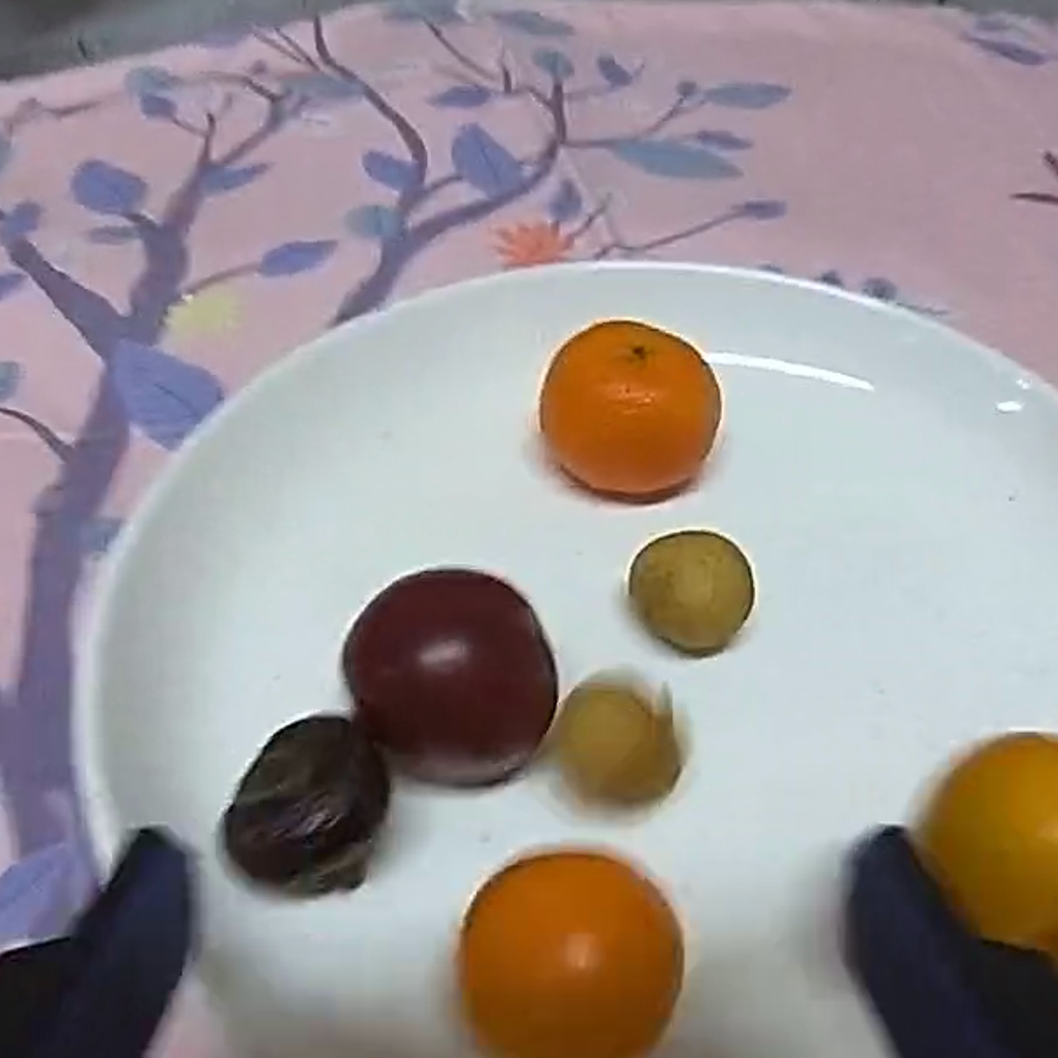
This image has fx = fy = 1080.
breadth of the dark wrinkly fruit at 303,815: 27 mm
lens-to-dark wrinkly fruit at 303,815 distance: 182 mm
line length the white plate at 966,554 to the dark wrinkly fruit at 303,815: 178 mm
